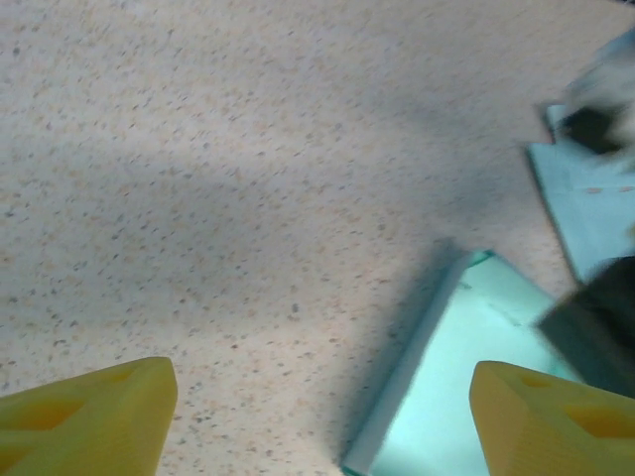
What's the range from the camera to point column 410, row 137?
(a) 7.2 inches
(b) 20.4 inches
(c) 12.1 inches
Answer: (c) 12.1 inches
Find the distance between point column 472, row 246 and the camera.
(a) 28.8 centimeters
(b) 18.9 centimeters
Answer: (a) 28.8 centimeters
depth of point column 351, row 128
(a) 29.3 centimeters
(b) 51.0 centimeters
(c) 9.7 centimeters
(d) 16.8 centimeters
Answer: (a) 29.3 centimeters
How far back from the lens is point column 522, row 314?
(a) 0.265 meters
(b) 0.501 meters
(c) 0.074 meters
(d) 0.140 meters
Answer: (a) 0.265 meters
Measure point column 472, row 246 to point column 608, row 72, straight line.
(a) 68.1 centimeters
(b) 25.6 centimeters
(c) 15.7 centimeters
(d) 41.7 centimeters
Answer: (c) 15.7 centimeters
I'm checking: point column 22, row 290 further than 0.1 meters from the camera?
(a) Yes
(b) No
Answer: (a) Yes
